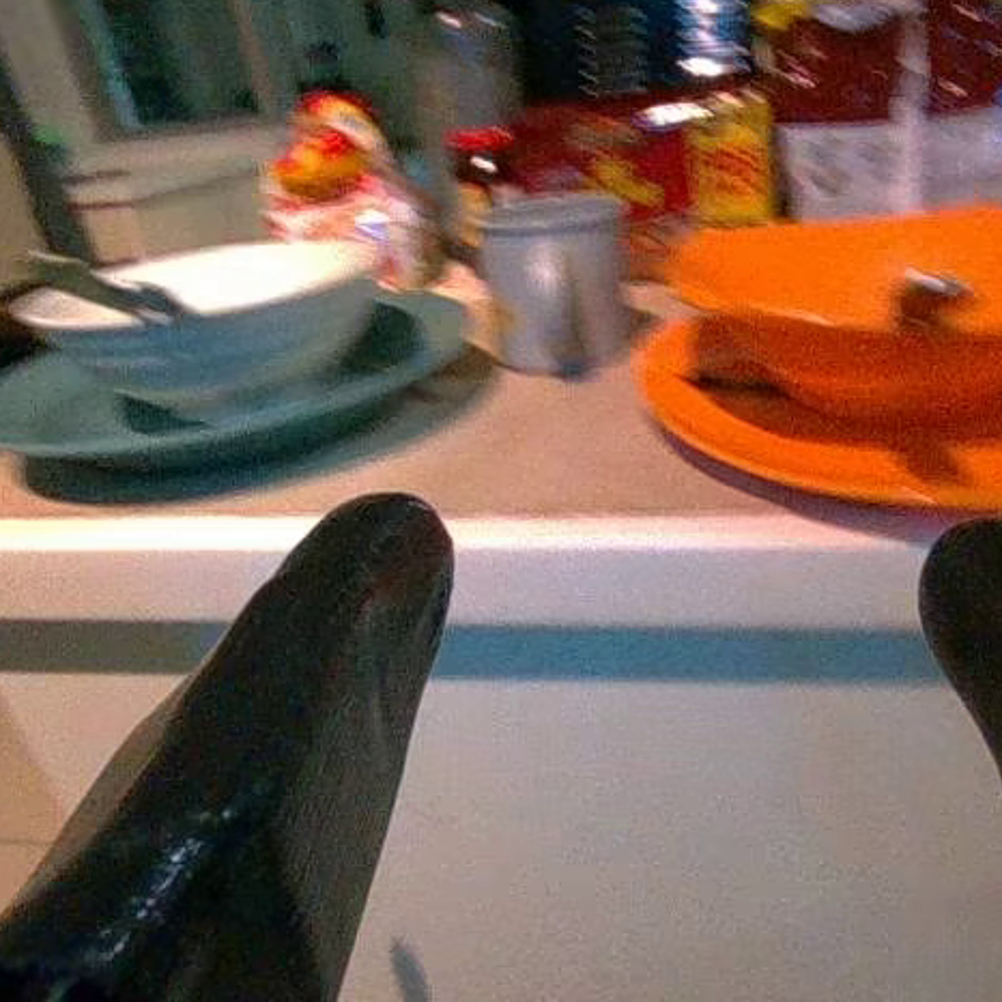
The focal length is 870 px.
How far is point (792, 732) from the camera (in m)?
0.306
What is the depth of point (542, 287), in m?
0.411
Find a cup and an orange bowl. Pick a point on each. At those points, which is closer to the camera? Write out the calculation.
Cup: pixel (555, 274), depth ≈ 40.7 cm
Orange bowl: pixel (910, 304), depth ≈ 26.4 cm
Depths: 26.4 < 40.7
Closer: orange bowl
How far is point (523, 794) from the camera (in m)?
0.339
